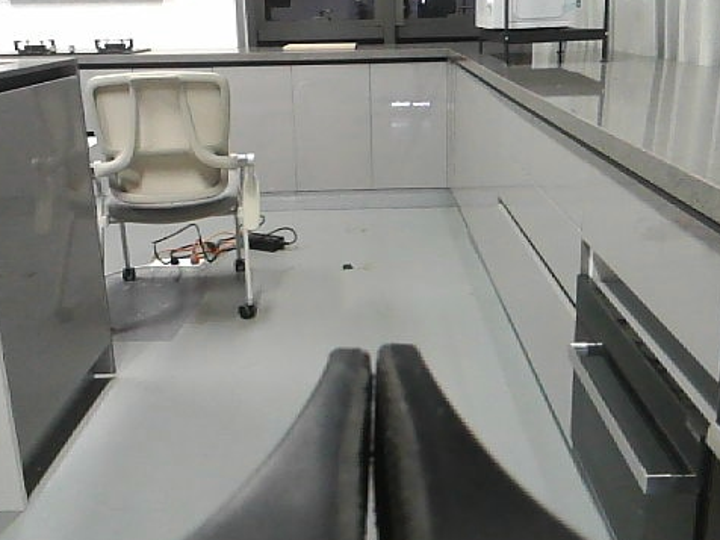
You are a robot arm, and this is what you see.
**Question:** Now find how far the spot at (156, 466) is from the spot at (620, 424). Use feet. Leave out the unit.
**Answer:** 3.6

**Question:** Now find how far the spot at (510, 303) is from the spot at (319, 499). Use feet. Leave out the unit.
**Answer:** 7.9

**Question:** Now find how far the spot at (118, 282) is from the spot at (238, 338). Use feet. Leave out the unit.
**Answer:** 2.7

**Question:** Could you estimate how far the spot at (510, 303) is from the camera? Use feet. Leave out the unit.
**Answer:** 8.0

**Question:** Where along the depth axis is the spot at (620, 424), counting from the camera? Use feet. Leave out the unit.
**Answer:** 4.0

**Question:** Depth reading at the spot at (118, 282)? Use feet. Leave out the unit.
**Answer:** 10.0

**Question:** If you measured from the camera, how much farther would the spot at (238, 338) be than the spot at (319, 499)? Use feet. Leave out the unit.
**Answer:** 8.0

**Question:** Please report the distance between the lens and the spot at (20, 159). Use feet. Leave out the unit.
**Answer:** 5.6

